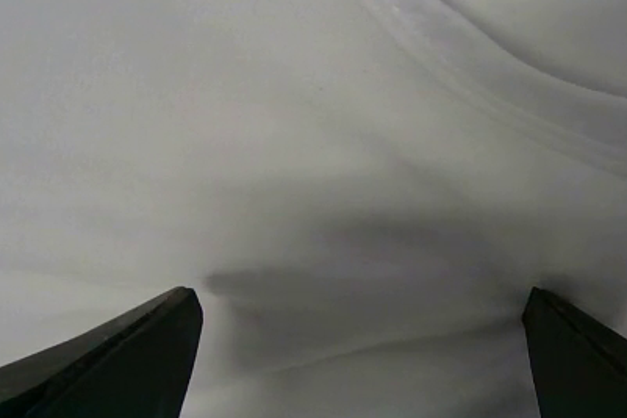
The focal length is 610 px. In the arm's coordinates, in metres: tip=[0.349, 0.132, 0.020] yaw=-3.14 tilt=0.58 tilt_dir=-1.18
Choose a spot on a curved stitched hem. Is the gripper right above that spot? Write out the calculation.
Curved stitched hem: pixel (560, 105)
Where the gripper would land: (371, 291)
Gap right in the picture ≈ 0.041 m
Gap up in the picture ≈ 0.049 m
Picture right, in the arm's axes = (cos(yaw), sin(yaw)) = (cos(-3.14), sin(-3.14)) = (-1.000, -0.002)
Picture up, in the arm's axes = (-sin(yaw), cos(yaw)) = (0.002, -1.000)
Move = gap right × picture right + gap up × picture up = 0.041 × (-1.000, -0.002) + 0.049 × (0.002, -1.000) = (-0.041, -0.049) m
Target = tip + move = (0.349, 0.132) + (-0.041, -0.049) = (0.308, 0.083) m
Distance to move = √((-0.041)² + (-0.049)²) = 0.064 m
Lined up (within 0.02 m)? 0.064 ≥ 0.02, so no
